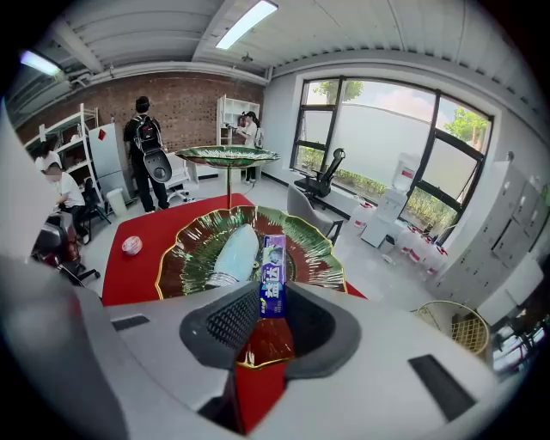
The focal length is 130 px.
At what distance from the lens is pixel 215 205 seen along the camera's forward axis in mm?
575

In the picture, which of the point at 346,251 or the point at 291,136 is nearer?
the point at 346,251

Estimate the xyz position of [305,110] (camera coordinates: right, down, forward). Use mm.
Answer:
(719, -2568, 2462)

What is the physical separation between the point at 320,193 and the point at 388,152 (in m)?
1.40

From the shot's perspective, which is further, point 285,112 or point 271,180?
point 271,180

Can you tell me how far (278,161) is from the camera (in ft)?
10.48

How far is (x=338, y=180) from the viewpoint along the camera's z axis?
2.52 metres

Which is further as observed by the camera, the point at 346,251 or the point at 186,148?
the point at 186,148

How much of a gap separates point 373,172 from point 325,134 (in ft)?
4.14

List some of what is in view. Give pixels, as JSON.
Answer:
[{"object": "pale blue packet", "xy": [232, 258]}, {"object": "slim purple pack", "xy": [271, 270]}]

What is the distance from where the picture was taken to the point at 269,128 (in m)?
3.05

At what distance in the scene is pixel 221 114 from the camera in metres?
2.32

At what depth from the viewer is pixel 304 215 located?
886mm

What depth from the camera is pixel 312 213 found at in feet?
2.76

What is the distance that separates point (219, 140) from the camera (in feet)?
8.72

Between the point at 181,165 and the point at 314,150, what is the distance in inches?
106.58

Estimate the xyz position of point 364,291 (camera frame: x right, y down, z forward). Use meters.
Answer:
(0.932, 0.736, 1.091)

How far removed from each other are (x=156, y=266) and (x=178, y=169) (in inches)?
87.90
